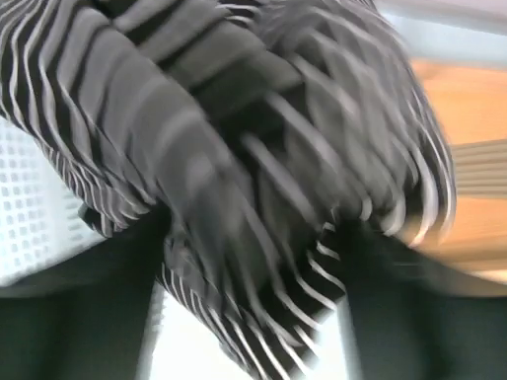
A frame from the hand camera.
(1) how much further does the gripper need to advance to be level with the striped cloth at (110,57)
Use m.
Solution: 0.030 m
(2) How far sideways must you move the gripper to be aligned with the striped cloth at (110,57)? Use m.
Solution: 0.047 m left
